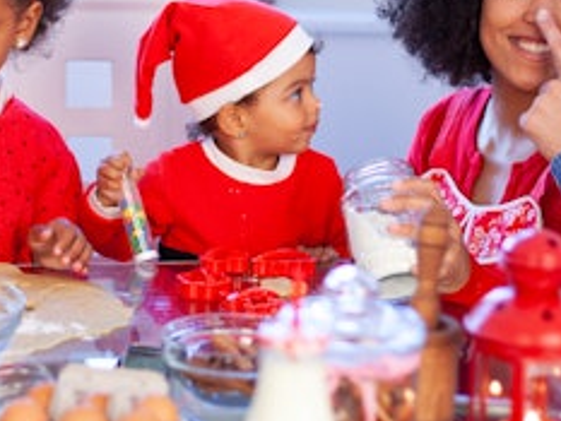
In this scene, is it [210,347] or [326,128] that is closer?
[210,347]

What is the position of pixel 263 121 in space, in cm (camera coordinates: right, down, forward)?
(-2, -13, 243)

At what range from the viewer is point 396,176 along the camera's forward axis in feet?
6.59

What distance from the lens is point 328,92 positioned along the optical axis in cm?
331

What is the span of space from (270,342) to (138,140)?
1.58 metres

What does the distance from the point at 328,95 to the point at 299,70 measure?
878 millimetres

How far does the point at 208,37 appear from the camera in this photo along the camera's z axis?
2.42 metres

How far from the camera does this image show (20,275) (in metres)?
2.11

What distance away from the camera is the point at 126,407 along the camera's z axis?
4.67 feet

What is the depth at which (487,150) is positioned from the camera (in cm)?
243

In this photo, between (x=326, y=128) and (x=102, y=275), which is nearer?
(x=102, y=275)

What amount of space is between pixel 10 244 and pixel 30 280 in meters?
0.32

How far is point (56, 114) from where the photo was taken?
2.71m

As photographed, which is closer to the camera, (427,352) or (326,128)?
(427,352)

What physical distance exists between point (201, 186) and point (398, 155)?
3.17 ft

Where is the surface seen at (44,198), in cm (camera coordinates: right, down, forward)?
(-34, -2, 243)

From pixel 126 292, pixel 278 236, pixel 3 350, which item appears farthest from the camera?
pixel 278 236

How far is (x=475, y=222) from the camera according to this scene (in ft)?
7.65

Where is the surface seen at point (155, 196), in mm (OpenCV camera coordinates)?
(-181, -21, 2453)

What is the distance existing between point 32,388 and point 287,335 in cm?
41

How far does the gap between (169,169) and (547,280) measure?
1186 millimetres

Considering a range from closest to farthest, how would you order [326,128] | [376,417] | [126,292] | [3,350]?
[376,417] → [3,350] → [126,292] → [326,128]

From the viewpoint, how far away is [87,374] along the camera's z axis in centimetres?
149
